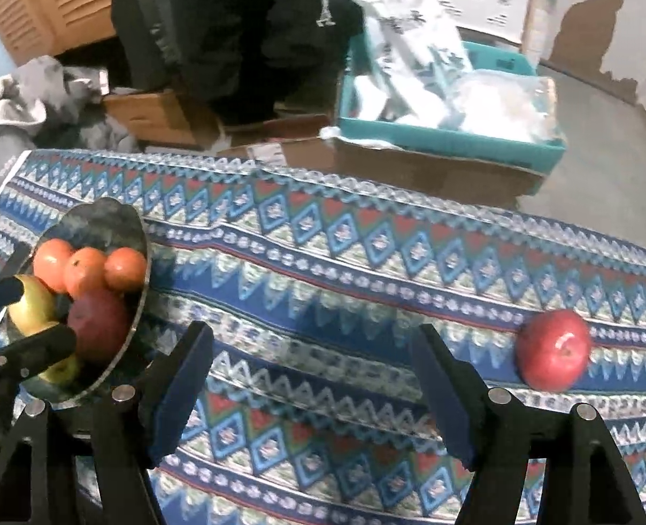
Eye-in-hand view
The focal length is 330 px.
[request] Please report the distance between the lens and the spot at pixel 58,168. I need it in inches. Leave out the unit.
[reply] 16
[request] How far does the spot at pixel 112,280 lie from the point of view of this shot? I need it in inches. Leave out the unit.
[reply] 11
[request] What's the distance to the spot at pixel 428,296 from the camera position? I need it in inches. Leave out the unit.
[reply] 11
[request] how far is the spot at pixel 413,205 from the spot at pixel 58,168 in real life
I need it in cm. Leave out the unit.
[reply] 55
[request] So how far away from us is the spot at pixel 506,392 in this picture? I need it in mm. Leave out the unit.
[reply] 75
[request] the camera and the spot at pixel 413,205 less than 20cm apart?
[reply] no
